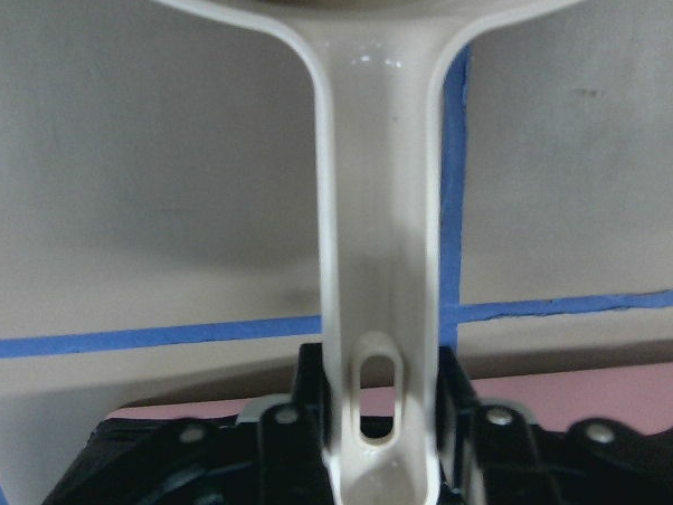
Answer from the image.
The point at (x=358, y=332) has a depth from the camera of 14.7 cm.
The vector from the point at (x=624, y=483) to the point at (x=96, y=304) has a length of 20.1 cm.
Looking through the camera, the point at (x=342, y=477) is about 14.5 cm away.
